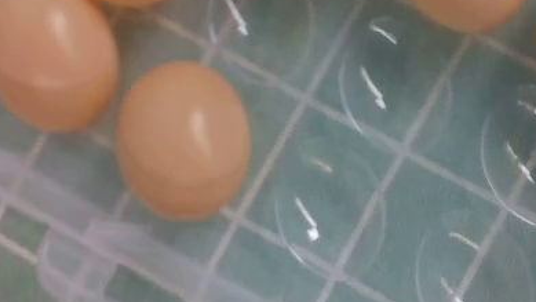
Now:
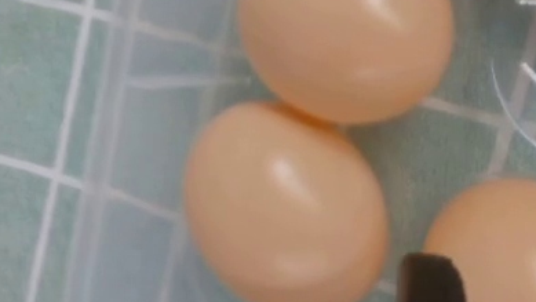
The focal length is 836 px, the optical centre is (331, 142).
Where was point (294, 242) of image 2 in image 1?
[48, 58]
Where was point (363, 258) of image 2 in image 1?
[91, 87]
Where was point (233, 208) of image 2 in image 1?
[15, 28]
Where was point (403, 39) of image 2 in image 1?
out of view
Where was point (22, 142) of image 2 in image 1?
out of view
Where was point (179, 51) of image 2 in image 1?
out of view
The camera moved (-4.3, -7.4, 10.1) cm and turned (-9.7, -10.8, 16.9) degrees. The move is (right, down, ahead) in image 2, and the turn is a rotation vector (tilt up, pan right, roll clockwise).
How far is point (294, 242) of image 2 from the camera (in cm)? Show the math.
Match in image 1: (48, 58)
Lens distortion: small
Without the rotation = (48, 58) rotated by (9.7, 10.8, -16.9) degrees = (177, -17)
Shift in y = -17 - 242 = -259 px
Pixels from centre = -17 - 142 = -159 px
Depth = (focal length · move down - pixels from centre · move ahead) / shift = (836 · (-7.4) - (-159) · 10.1) / (-259) = (-6186.4 - (-1605.9)) / (-259) = -4580.5 / (-259) = 17.7 cm
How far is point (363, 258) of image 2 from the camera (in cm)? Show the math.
Match in image 1: (91, 87)
Lens distortion: small
Without the rotation = (91, 87) rotated by (9.7, 10.8, -16.9) degrees = (224, -3)
Shift in y = -3 - 258 = -261 px
Pixels from centre = -3 - 142 = -145 px
Depth = (focal length · move down - pixels from centre · move ahead) / shift = (836 · (-7.4) - (-145) · 10.1) / (-261) = (-6186.4 - (-1464.5)) / (-261) = -4721.9 / (-261) = 18.1 cm
